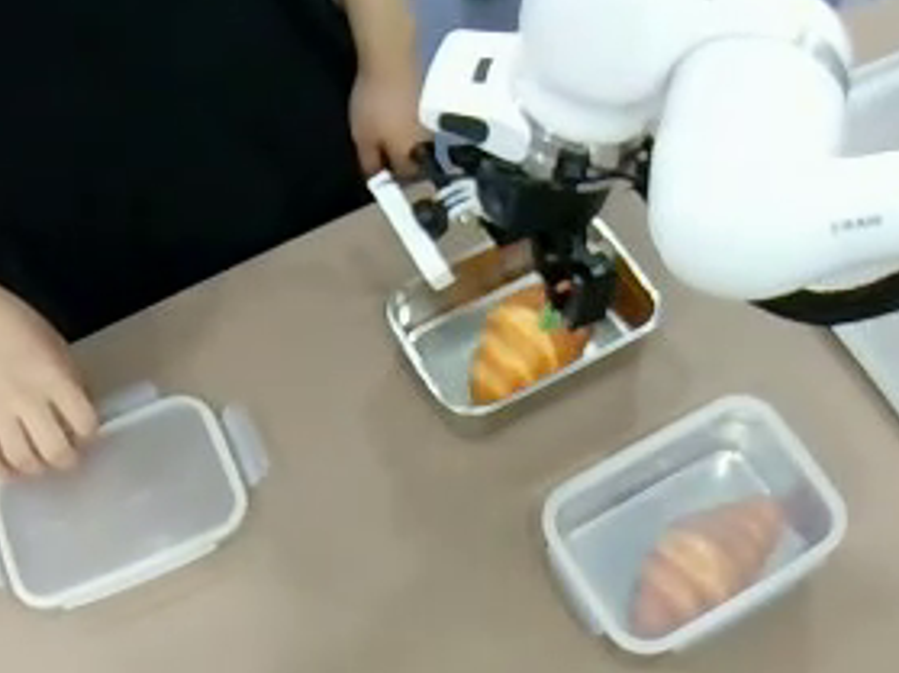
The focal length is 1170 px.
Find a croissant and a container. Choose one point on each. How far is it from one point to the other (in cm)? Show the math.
Croissant: at (713, 555), depth ≈ 74.1 cm
Container: at (726, 452), depth ≈ 81.1 cm
Offset across the image ≈ 8.0 cm
Depth offset = 81.1 - 74.1 = 7.0 cm
Straight-line distance = √(offset across the image² + depth offset²) = √(8.0² + 7.0²) = 10.6 cm
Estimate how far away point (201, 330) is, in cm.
93.2
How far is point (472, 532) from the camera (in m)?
0.825
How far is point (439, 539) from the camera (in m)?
0.825
